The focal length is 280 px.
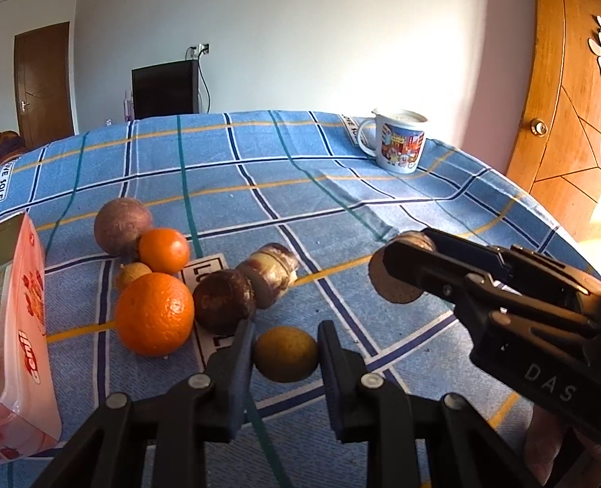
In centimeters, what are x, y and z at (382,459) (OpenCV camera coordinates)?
(1.9, 4.8, 4.6)

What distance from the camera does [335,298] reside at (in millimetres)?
187

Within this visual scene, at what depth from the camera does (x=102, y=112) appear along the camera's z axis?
7.453 ft

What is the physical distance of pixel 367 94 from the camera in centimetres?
108.1

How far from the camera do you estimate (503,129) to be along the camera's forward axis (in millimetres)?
790

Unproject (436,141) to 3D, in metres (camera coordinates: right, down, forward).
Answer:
(0.270, -0.206, 0.477)

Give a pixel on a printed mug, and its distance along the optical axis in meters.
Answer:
(398, 145), 0.404 meters

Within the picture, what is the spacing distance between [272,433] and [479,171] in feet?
1.537

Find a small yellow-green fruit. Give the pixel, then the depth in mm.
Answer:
[286, 353], 100 mm

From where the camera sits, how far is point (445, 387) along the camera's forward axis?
0.133 m

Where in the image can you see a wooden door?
[575,130]

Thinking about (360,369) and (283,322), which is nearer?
(360,369)

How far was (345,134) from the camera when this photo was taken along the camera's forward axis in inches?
18.68

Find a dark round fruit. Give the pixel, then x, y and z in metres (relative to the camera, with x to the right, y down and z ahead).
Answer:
[224, 301], at (-0.042, 0.032, 0.147)

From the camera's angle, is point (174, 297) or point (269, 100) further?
point (269, 100)

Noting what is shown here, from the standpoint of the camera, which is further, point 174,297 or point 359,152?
point 359,152

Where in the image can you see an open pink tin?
[29, 311]

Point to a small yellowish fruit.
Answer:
(133, 272)

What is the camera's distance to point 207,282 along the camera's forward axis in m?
0.151

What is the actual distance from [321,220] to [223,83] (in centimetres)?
153.5

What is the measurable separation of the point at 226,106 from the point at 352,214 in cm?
151.2

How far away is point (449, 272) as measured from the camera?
0.107 meters

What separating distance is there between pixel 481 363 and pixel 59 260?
0.293 m
